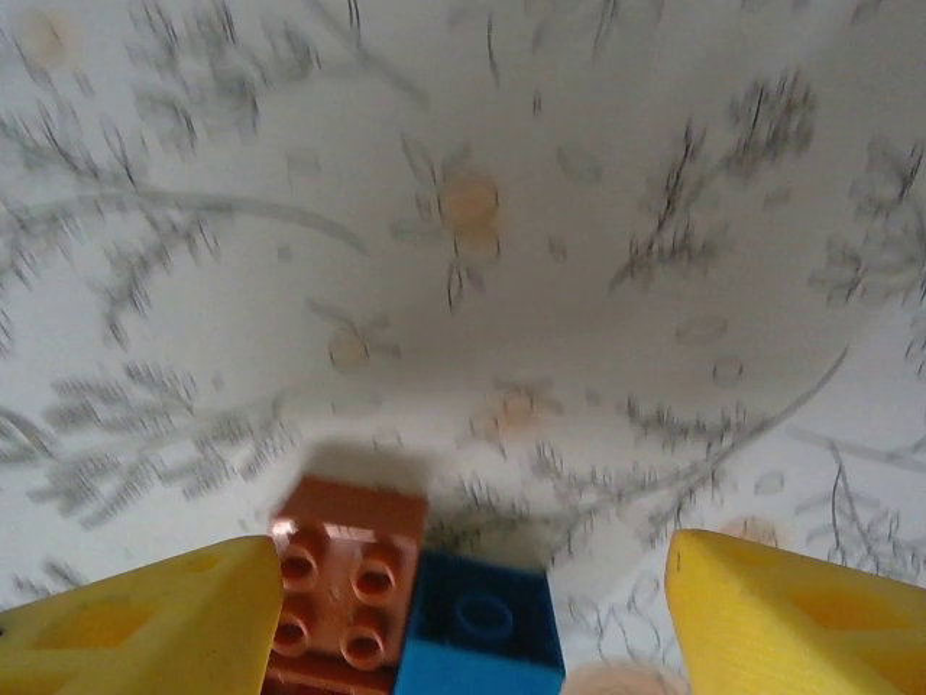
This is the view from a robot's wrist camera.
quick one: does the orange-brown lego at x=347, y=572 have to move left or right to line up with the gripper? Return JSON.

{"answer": "right"}

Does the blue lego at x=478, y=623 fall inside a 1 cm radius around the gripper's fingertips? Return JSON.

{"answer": false}

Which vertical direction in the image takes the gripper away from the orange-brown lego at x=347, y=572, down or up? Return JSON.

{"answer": "up"}

